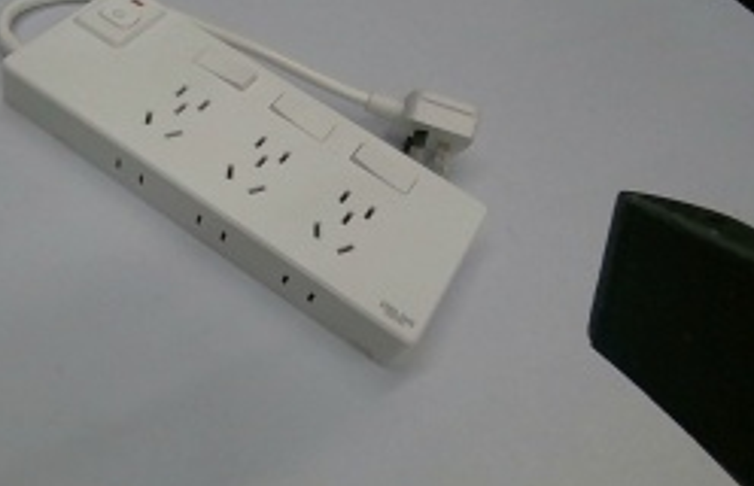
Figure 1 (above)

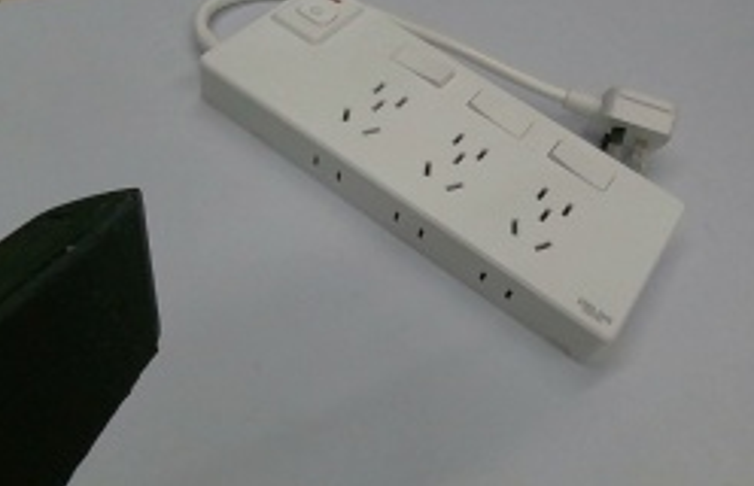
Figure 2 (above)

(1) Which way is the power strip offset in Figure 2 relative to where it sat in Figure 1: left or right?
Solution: right
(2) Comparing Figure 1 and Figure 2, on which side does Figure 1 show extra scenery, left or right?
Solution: right
